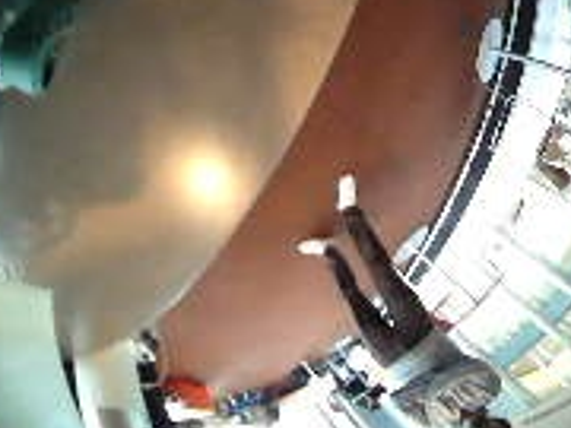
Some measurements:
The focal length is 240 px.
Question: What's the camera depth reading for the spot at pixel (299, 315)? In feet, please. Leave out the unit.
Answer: 7.6

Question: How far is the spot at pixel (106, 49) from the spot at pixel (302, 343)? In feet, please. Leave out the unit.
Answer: 11.2

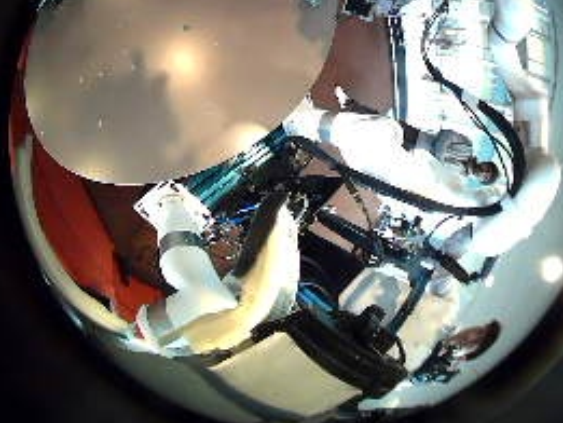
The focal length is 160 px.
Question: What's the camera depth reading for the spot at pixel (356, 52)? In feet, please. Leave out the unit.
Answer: 3.6

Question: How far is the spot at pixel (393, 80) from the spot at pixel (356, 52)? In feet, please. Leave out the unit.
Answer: 4.6

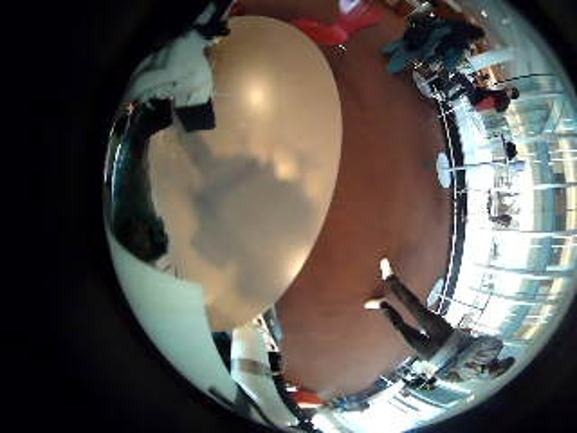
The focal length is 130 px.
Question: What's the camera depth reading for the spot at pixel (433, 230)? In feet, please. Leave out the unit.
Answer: 5.7

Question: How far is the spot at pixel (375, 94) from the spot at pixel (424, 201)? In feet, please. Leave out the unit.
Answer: 4.8

